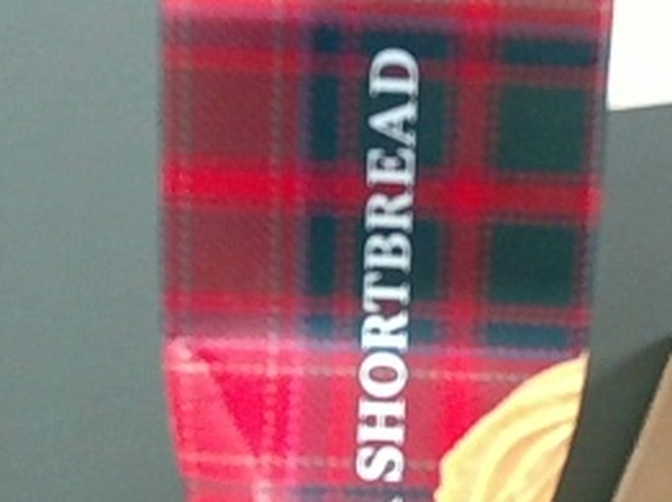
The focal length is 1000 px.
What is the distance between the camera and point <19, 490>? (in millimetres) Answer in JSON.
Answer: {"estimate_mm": 601}
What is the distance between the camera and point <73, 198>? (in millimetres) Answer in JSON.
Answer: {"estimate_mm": 551}
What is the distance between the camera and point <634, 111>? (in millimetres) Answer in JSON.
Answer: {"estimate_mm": 541}
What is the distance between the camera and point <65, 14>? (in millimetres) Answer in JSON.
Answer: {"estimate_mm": 524}
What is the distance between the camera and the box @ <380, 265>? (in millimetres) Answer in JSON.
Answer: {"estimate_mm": 92}
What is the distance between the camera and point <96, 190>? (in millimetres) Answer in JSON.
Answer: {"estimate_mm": 550}
